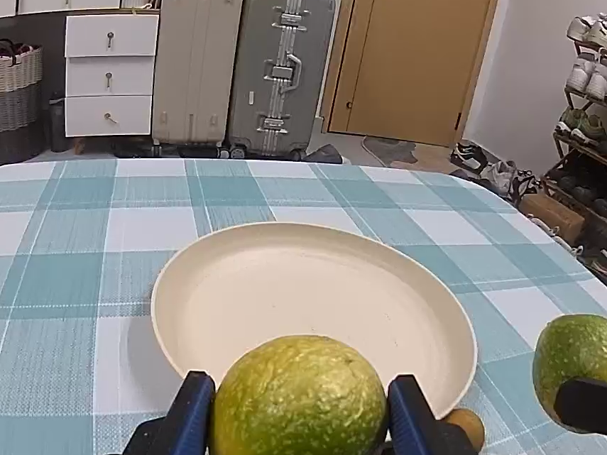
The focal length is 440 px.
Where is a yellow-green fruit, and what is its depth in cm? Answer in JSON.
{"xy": [298, 425], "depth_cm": 9.4}
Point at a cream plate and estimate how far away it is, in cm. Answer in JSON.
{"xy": [243, 287], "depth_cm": 35.3}
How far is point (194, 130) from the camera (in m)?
2.059
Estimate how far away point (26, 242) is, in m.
0.358
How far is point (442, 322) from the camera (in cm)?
34.1
